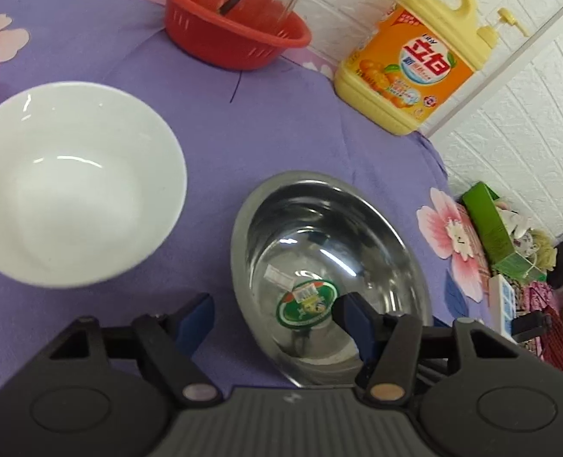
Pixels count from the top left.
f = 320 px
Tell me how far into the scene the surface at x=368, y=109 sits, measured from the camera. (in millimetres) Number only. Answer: 404
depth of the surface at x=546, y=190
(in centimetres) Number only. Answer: 67.6
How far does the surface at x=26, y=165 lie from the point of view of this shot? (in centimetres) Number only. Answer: 12.9
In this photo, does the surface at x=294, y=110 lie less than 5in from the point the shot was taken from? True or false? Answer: False.
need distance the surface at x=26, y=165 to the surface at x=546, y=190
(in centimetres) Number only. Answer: 105.0
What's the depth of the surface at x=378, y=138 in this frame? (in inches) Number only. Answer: 15.8
